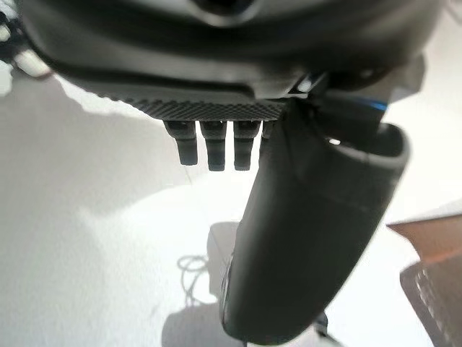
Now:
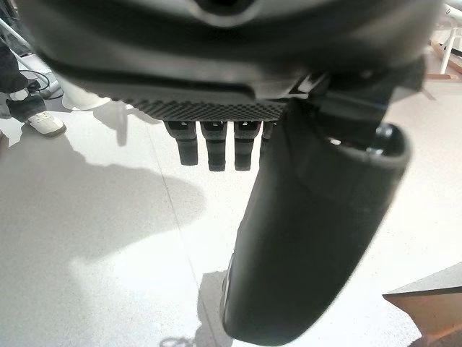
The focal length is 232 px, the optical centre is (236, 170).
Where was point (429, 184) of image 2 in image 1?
[438, 119]
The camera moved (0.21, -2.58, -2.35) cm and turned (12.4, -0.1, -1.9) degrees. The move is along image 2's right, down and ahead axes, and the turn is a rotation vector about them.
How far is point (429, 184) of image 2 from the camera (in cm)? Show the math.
Match in image 1: (438, 119)
Lens distortion: small
With the camera's turn undone = (438, 119) rotated by (-12.4, 0.1, 1.9) degrees = (435, 177)
Disparity in y = 177 − 184 = -7 px, too small to triangulate
Depth by eye ≈ 73.2 cm
